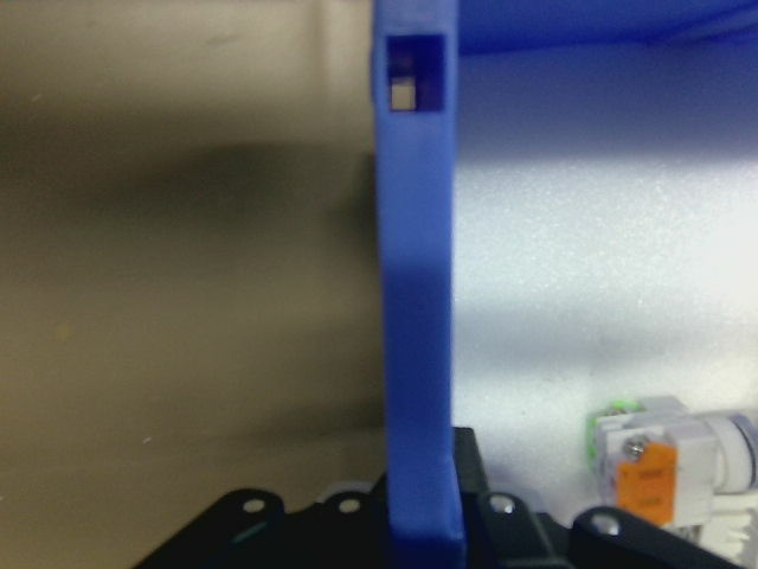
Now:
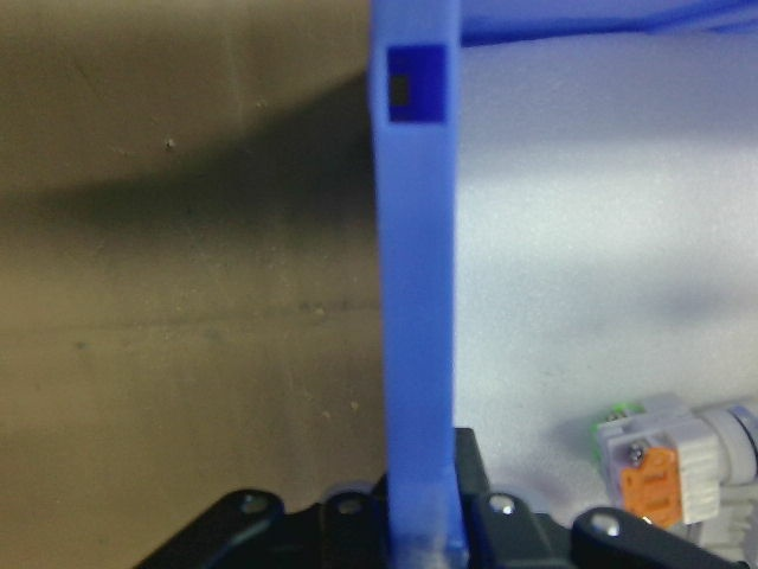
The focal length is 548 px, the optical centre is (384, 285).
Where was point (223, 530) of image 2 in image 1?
on the gripper
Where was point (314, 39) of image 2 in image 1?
hidden
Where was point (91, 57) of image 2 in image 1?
hidden
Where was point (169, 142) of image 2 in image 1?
hidden
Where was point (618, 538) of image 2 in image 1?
on the gripper
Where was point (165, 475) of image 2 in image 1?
hidden
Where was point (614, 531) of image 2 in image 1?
on the gripper
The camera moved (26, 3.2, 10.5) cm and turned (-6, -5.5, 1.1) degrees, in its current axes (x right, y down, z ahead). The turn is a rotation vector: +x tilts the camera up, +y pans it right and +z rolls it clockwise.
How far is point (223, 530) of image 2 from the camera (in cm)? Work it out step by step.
Match in image 1: it moves with the camera, so can't triangulate
Depth ≈ 10.3 cm
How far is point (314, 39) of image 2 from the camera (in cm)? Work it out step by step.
Match in image 1: hidden, so can't triangulate
Depth ≈ 21.3 cm
